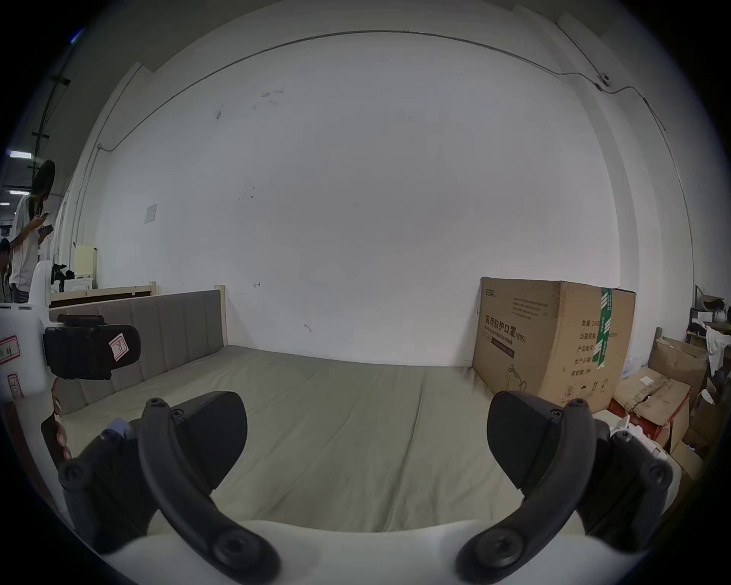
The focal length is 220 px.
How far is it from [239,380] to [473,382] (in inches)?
41.57

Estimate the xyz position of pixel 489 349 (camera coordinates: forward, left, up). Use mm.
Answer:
(898, -587, -270)

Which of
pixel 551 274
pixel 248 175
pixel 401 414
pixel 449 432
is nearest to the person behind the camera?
pixel 449 432

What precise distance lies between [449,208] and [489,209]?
0.773ft

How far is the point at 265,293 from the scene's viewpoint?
117.5cm

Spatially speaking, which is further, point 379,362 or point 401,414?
point 379,362

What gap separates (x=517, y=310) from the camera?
2.244 feet

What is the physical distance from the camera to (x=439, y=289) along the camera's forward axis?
107.6cm

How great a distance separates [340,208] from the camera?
1096mm

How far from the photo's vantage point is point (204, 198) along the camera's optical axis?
46.61 inches

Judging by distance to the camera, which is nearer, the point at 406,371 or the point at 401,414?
the point at 401,414

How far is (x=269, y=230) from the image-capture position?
114.5cm

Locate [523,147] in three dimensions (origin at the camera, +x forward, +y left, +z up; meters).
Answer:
(0.929, -1.013, 0.934)

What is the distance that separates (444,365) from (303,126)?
1.679 metres

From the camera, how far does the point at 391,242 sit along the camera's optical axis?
1.084 meters

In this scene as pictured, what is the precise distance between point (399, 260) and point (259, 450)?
3.248 ft

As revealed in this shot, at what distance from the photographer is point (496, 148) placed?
96.1cm

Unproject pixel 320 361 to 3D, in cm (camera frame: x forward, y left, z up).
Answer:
(111.0, 24.4, -36.8)

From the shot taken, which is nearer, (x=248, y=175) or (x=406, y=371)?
(x=406, y=371)

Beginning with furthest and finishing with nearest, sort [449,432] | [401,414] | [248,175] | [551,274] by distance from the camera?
[248,175], [551,274], [401,414], [449,432]

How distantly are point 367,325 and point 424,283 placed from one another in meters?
0.367

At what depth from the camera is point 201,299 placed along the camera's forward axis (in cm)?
98.2

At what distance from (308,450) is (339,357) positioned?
2.276 feet
